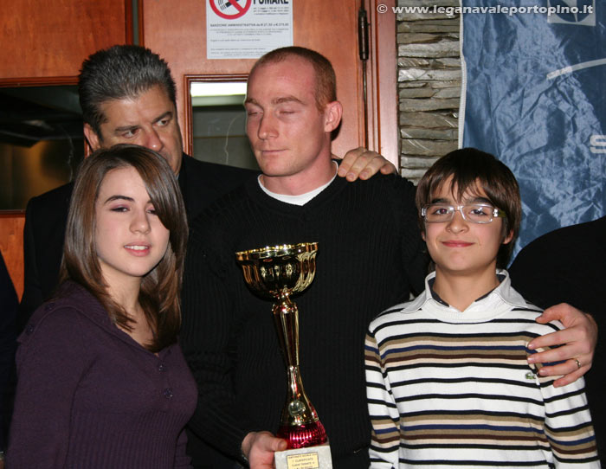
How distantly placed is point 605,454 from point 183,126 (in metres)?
2.12

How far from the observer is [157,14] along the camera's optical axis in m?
2.81

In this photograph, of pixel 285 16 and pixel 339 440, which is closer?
pixel 339 440

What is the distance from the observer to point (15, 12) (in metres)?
2.82

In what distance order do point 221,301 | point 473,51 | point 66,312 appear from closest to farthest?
point 66,312
point 221,301
point 473,51

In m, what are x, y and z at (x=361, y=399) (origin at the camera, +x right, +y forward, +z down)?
(0.17, 1.84, 0.49)

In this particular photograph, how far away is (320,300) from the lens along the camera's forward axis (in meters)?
1.88

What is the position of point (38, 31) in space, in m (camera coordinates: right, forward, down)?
(-1.20, 2.82, -0.92)

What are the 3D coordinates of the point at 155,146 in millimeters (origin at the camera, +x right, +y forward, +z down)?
(-504, 2119, -300)

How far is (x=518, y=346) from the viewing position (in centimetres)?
167

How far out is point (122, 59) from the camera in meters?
2.14

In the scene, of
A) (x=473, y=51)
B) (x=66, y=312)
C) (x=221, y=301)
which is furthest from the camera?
(x=473, y=51)

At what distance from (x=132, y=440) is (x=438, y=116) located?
1.89 m

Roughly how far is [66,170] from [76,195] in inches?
47.9

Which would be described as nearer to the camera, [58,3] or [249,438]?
[249,438]

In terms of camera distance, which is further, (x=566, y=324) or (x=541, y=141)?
(x=541, y=141)

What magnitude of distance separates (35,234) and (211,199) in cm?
63

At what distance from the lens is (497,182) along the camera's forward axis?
1824 millimetres

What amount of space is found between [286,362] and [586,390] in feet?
3.08

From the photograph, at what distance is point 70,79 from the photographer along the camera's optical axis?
283 centimetres

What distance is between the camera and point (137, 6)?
287cm

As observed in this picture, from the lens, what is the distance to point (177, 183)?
1.85 meters

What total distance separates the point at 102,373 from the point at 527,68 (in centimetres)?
217
